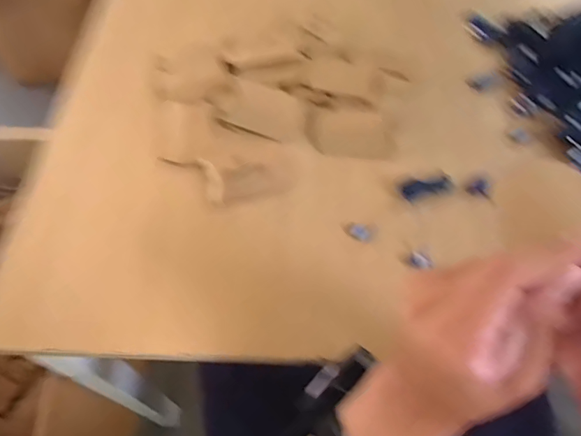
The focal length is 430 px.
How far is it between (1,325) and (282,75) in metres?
0.391

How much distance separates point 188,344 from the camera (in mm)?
385

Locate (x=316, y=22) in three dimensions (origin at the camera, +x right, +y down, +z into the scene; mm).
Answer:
(35, -263, 578)

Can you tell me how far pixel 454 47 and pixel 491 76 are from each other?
0.074m

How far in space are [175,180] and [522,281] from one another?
34.9 cm

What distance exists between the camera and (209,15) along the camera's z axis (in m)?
0.604

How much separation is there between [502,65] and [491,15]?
153 millimetres

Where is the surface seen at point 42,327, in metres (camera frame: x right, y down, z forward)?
(-0.217, 0.096, 0.371)

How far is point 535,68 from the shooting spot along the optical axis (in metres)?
0.554

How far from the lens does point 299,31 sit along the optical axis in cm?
57.1

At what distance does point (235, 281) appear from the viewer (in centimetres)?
41.6

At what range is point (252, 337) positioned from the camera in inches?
15.37

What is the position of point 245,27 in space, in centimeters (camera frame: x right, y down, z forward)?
(-6.1, -25.8, 58.1)

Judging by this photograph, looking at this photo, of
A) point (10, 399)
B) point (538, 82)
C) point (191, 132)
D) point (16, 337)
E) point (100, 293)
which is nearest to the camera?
point (16, 337)

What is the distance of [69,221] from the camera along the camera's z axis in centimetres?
42.3

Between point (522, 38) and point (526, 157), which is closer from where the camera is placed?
point (526, 157)

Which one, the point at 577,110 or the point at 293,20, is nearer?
the point at 577,110

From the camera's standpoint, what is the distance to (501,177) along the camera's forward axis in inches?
18.92

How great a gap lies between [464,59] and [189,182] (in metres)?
0.406

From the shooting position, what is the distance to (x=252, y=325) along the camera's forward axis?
1.297 feet

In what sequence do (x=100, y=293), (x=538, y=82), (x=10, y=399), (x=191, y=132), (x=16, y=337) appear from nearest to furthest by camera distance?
(x=16, y=337)
(x=100, y=293)
(x=191, y=132)
(x=538, y=82)
(x=10, y=399)

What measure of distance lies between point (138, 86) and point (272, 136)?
0.618ft

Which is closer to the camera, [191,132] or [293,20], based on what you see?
[191,132]
